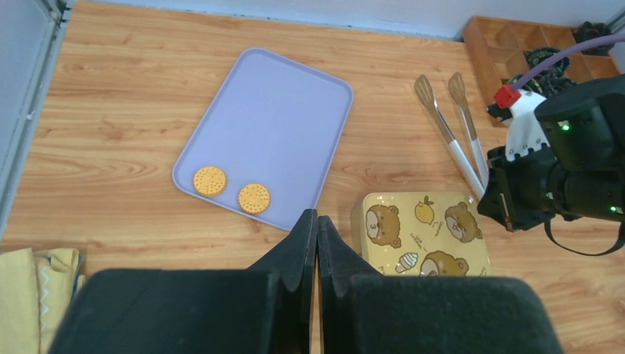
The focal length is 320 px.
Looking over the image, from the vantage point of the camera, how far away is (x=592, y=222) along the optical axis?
0.597m

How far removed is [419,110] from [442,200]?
22.1 cm

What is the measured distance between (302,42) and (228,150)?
0.282m

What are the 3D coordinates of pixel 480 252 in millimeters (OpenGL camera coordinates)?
(235, -105, -458)

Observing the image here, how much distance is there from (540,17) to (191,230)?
34.33 inches

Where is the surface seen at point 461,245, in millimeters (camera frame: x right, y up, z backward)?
(207, -95, -457)

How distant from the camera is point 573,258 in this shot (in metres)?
0.558

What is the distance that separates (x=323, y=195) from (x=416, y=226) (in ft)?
0.491

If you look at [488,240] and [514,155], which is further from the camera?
[488,240]

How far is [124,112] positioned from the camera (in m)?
0.503

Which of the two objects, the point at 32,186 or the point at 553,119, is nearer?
the point at 553,119

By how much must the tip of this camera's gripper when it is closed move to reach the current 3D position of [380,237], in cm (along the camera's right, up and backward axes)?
(8.7, -6.1, -29.2)

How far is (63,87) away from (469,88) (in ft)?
2.459

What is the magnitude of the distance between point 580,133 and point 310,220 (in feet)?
0.843

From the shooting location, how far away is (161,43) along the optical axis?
0.567 metres

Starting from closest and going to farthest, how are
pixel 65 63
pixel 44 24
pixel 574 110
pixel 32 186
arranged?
1. pixel 574 110
2. pixel 32 186
3. pixel 65 63
4. pixel 44 24

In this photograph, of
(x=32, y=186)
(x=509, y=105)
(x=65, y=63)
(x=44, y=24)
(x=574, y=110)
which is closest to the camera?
(x=574, y=110)

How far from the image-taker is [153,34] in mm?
573

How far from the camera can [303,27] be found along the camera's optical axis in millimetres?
649

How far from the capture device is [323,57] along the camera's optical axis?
62.9cm

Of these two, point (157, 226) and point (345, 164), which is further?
point (345, 164)

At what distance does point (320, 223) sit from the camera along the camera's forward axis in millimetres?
127

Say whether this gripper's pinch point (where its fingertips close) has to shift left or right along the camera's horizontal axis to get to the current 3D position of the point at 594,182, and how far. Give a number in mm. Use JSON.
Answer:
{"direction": "right", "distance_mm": 243}

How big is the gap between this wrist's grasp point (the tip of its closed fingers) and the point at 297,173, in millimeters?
369

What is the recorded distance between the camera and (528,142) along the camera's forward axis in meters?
0.351

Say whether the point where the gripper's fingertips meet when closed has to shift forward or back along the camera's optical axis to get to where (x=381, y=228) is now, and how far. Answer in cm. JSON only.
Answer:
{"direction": "forward", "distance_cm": 29.8}

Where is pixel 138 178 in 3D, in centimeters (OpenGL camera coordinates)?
(-26.5, 0.3, -46.7)
